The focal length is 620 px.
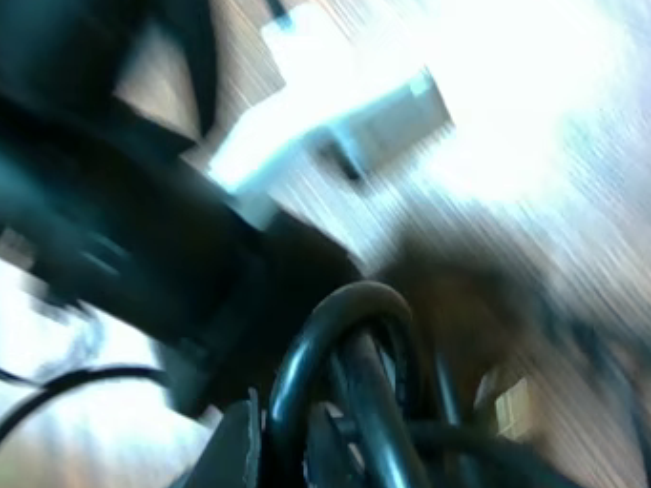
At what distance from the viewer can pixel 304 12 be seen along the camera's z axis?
13.93 inches

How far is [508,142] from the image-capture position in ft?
0.903

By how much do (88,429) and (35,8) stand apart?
0.845 feet

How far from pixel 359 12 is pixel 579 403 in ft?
0.732

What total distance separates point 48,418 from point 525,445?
10.05 inches

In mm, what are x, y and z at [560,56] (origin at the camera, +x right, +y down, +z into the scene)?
(104, -84, 277)

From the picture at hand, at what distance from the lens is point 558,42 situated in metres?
0.279

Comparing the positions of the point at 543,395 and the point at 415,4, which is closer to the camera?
the point at 543,395

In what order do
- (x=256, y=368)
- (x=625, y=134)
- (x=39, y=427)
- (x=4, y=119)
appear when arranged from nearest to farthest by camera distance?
1. (x=4, y=119)
2. (x=256, y=368)
3. (x=625, y=134)
4. (x=39, y=427)

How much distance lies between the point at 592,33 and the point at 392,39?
0.315ft

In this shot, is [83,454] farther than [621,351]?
Yes

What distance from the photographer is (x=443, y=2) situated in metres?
0.313

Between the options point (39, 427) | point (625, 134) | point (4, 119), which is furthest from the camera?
point (39, 427)

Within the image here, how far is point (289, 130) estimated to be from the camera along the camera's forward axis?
0.669 ft

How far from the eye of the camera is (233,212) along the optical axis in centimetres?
19.7

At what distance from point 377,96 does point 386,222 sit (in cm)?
9.8

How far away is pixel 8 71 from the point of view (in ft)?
0.456

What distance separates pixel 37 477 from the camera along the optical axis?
0.336 meters

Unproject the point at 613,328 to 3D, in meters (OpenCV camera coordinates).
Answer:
(0.105, 0.031, 0.236)

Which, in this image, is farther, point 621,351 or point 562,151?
point 562,151

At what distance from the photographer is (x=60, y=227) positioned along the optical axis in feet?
0.540

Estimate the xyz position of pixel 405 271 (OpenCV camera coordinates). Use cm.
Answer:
(3.5, 1.2, 27.8)

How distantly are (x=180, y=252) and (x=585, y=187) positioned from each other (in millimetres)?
167
